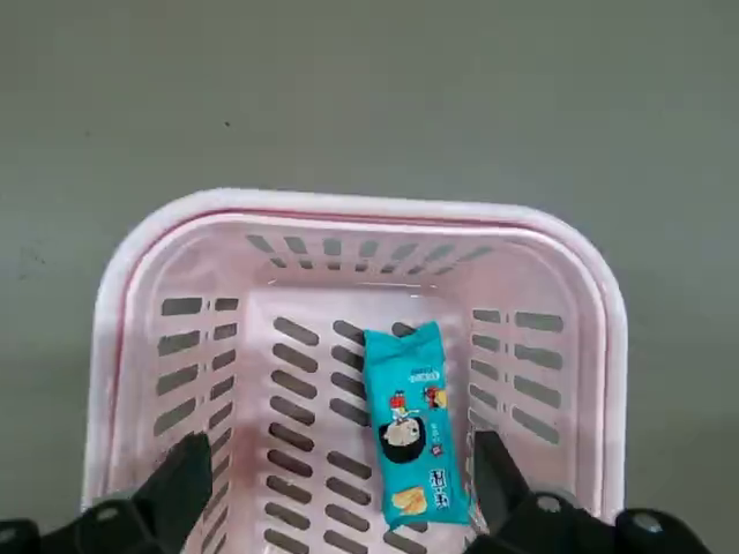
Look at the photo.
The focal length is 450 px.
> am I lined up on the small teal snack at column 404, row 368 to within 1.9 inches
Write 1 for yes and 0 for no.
1
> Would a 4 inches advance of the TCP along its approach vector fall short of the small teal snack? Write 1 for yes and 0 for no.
1
